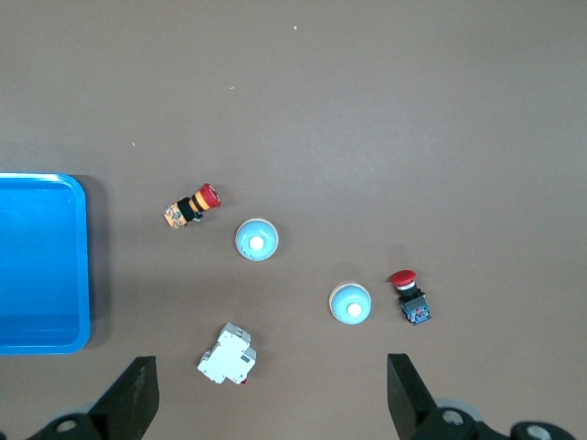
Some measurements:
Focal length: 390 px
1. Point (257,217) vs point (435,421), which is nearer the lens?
point (435,421)
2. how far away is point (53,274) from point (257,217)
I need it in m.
0.319
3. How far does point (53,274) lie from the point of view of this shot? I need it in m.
0.589
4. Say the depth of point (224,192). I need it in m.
0.590
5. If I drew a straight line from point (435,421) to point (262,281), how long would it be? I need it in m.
0.510
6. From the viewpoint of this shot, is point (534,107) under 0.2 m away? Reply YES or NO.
NO
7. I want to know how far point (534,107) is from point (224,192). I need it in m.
0.493
